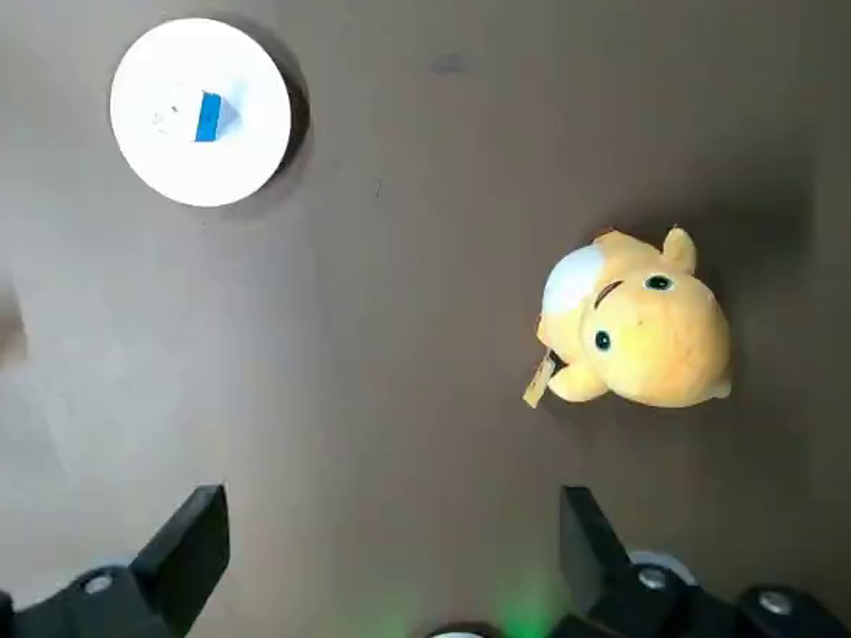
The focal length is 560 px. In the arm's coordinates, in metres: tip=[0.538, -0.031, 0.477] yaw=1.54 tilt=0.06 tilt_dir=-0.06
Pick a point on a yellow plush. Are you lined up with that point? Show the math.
Yellow plush: pixel (638, 325)
Spot straight below the gripper: (423, 267)
Offset right in the image ≈ 0.159 m
Offset up in the image ≈ -0.015 m
Image right, in the arm's axes = (cos(yaw), sin(yaw)) = (cos(1.54), sin(1.54)) = (0.031, 1.000)
Image up, in the arm's axes = (-sin(yaw), cos(yaw)) = (-1.000, 0.031)
Move = offset right × image right + offset up × image up = 0.159 × (0.031, 1.000) + (-0.015) × (-1.000, 0.031) = (0.020, 0.159) m
Goal = tip + move = (0.538, -0.031) + (0.020, 0.159) = (0.558, 0.128) m
Distance to move = √(0.020² + 0.159²) = 0.160 m
Lined up (within 0.02 m)? 0.160 ≥ 0.02, so no
